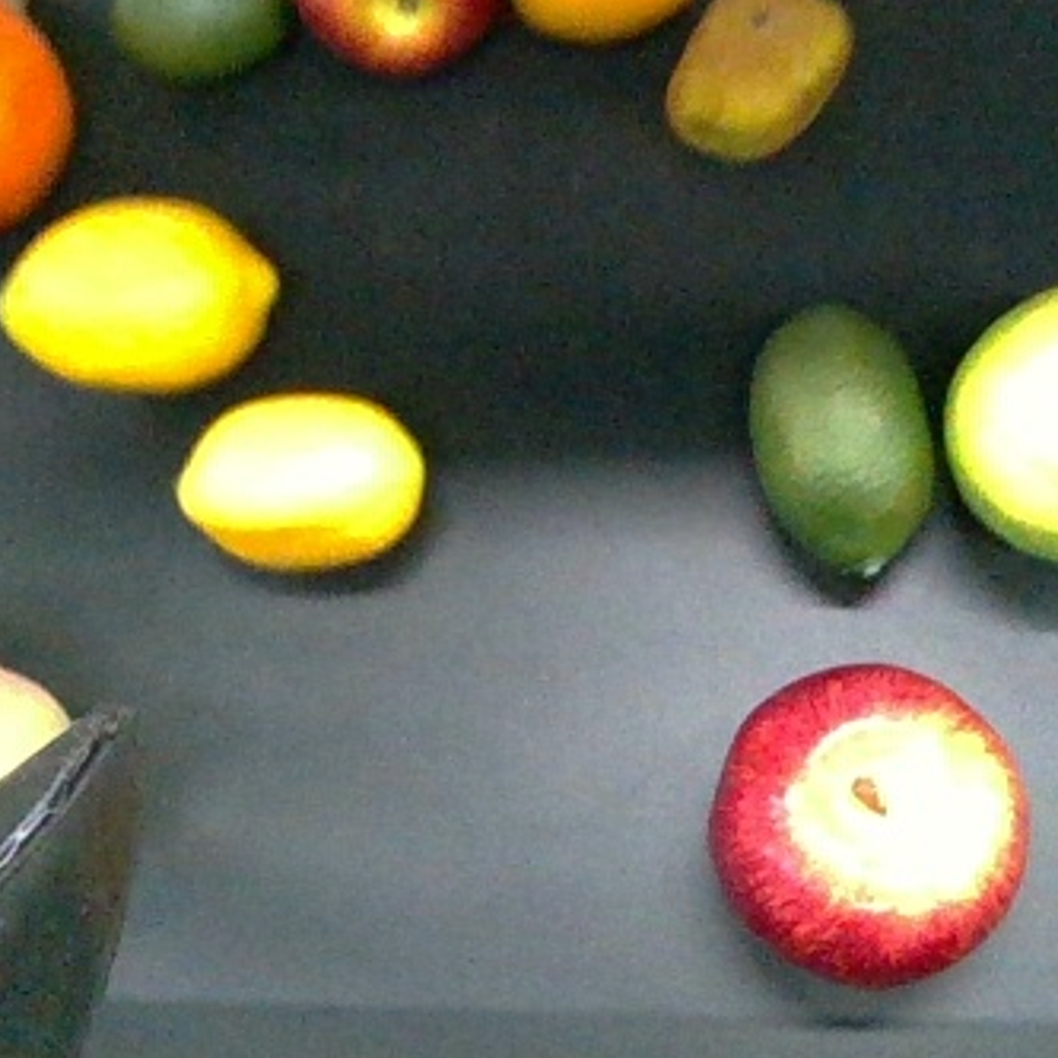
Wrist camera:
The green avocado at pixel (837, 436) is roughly 5.5cm across.
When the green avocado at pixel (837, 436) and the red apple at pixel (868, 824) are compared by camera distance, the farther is the green avocado.
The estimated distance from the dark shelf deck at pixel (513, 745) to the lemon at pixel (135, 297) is 19.4cm.
